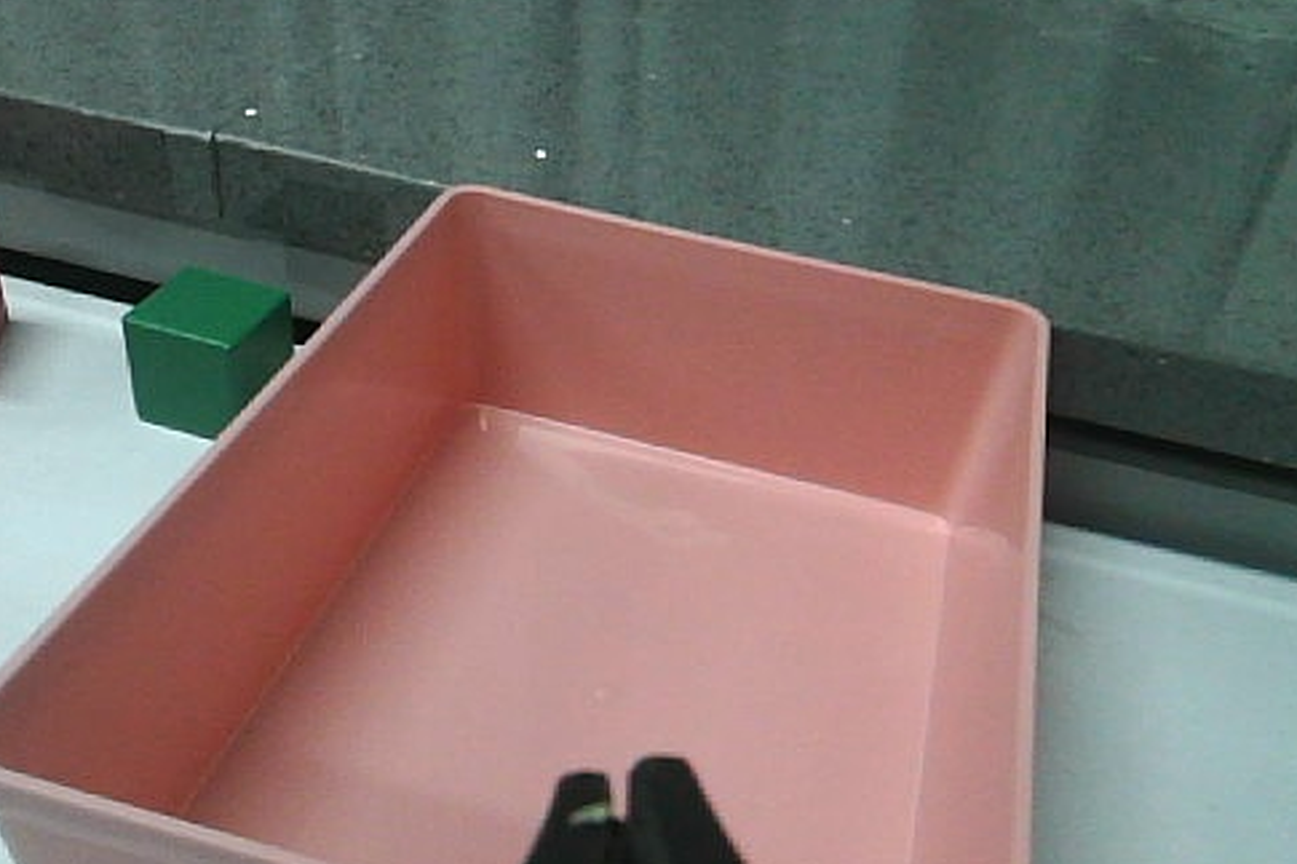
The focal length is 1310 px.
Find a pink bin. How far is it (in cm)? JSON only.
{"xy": [605, 490], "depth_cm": 54.5}
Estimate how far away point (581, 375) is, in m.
0.560
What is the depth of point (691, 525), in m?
0.533
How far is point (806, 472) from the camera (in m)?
0.560
